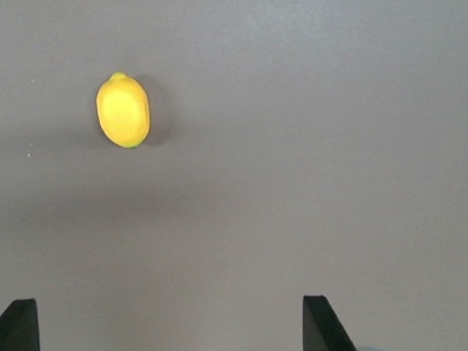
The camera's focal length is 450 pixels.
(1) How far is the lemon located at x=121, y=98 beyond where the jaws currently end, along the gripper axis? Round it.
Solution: approximately 37 cm
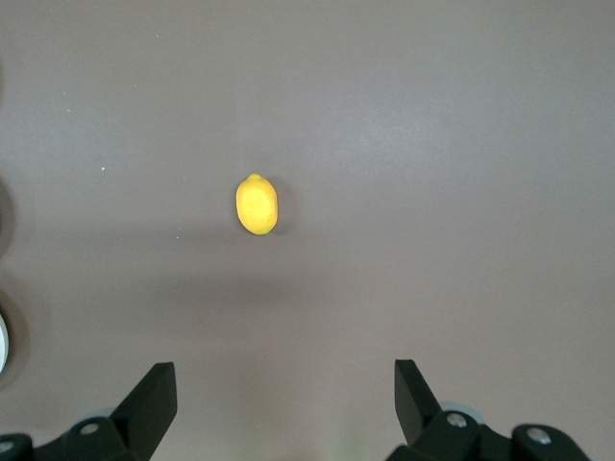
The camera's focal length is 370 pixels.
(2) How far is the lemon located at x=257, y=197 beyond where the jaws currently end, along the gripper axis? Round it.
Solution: approximately 38 cm
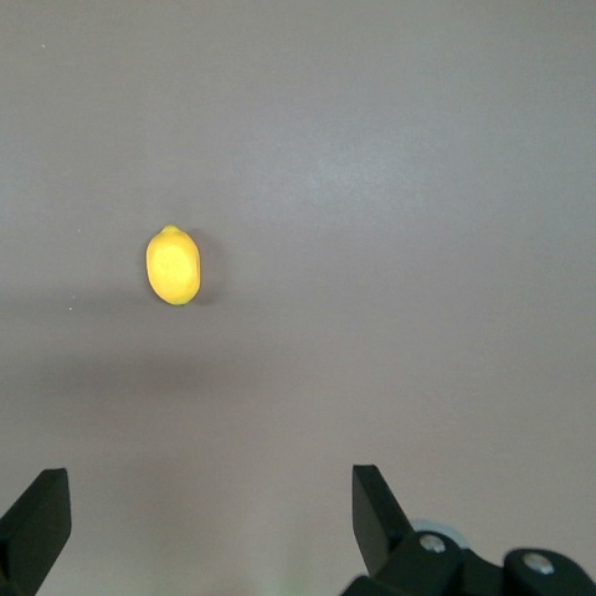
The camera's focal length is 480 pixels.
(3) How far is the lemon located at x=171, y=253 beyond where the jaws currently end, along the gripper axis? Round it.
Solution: approximately 38 cm
